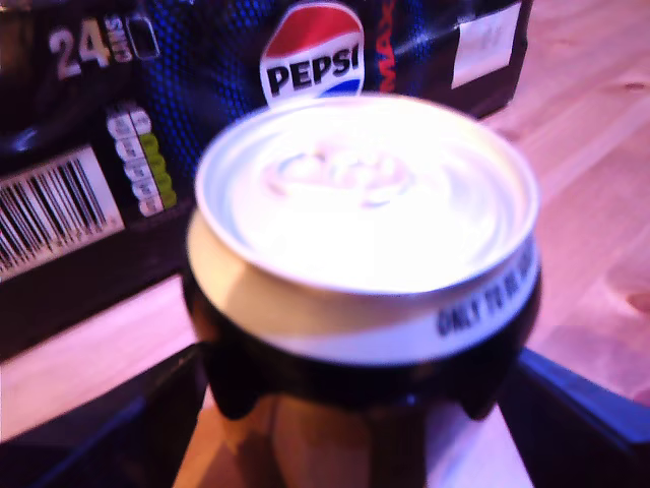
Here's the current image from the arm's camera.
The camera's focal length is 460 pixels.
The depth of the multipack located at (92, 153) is 16 centimetres.
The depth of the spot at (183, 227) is 20 centimetres.
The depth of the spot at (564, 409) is 9 centimetres.
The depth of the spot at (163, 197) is 18 centimetres.
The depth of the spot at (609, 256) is 22 centimetres.
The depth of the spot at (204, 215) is 6 centimetres.
